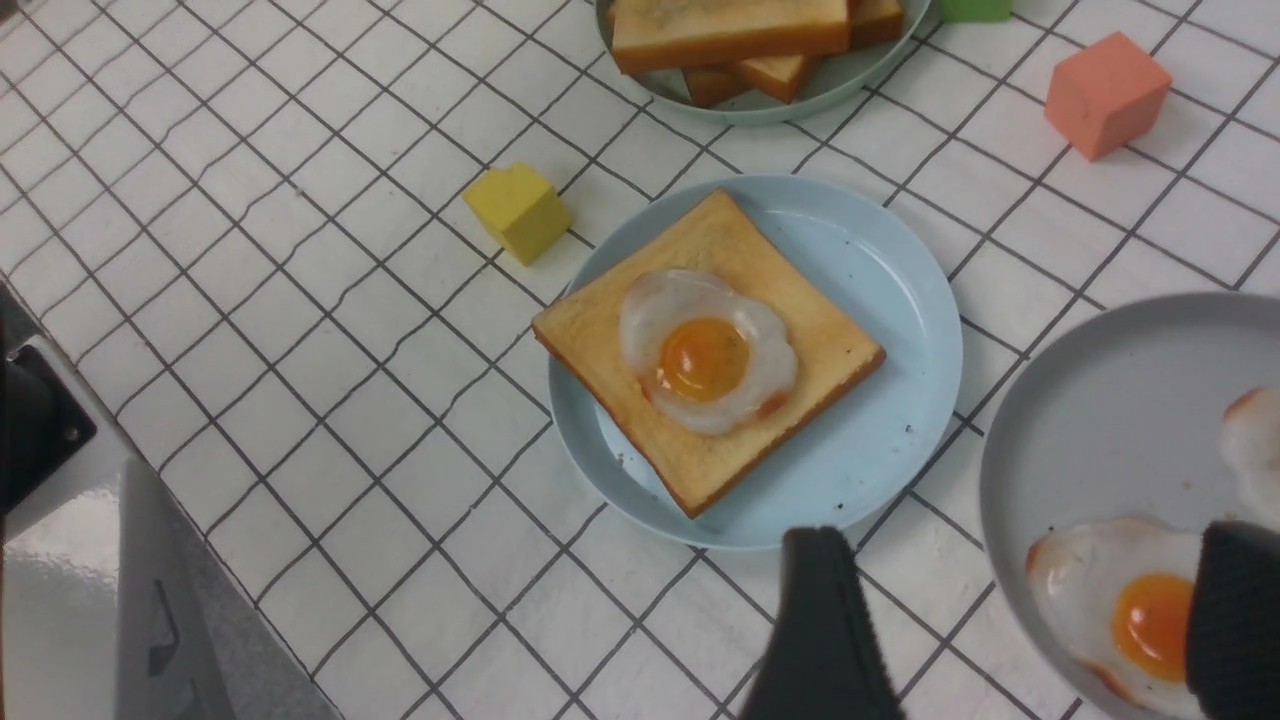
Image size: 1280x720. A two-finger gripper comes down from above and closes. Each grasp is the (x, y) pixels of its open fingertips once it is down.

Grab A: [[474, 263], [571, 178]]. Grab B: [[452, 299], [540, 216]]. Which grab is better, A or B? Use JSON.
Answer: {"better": "A", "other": "finger_hits_object"}

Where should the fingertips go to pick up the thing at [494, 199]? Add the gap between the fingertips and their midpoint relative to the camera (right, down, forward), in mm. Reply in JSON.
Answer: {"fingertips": [[485, 257], [565, 187]], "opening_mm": 59, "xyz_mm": [-73, -84, 491]}

